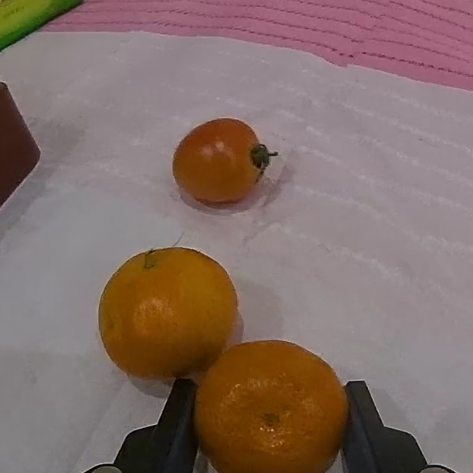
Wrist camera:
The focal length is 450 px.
Q: open gripper how much for the small orange tomato at x=219, y=162? A rough figure will do.
A: 3cm
Q: Is the small fruit at x=272, y=405 nearer to the camera than the small orange tomato at x=219, y=162, or the other way round?
A: The small fruit
